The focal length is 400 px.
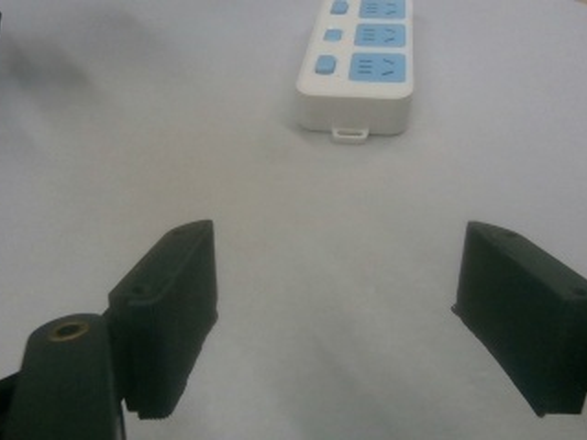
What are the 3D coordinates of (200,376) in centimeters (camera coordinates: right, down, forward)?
(-3.9, 6.6, 16.7)

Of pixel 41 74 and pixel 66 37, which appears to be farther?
pixel 66 37

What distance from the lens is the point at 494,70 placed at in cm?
29.2

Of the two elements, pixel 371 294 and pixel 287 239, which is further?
pixel 287 239

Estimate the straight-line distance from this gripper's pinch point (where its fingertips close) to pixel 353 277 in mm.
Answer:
84

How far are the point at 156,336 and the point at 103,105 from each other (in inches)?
10.89

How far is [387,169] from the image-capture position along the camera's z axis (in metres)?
0.234

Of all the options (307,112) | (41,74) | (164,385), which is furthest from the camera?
(41,74)

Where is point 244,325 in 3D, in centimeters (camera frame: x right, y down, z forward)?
(-2.2, 4.8, 18.1)

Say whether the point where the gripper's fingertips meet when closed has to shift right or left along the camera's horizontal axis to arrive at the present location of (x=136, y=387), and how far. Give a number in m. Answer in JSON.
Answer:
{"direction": "left", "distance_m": 0.039}

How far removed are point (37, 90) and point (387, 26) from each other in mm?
272

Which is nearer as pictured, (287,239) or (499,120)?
(287,239)

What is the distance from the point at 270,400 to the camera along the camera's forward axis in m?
0.159

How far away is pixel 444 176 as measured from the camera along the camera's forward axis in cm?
22.8

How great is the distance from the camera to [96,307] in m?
0.191

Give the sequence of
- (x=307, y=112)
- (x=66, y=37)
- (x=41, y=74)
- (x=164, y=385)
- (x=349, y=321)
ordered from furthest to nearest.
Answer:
(x=66, y=37) > (x=41, y=74) > (x=307, y=112) > (x=349, y=321) > (x=164, y=385)

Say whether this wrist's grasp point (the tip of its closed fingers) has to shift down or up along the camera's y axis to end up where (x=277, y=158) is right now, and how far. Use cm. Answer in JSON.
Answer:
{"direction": "up", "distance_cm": 4.4}

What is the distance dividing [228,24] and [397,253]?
280 mm

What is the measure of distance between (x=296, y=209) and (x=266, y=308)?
6.0 centimetres

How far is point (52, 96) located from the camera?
30.8cm

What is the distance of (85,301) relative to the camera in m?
0.193

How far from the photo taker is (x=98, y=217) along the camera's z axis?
22.7 cm

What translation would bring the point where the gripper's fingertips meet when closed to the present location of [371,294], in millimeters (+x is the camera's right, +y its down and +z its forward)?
(25, 28, 73)

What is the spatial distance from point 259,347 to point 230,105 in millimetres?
180

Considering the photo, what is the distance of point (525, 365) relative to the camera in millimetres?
76

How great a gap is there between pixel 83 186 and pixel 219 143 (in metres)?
0.086

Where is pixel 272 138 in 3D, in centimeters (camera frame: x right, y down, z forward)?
(-1.3, -5.3, 26.0)
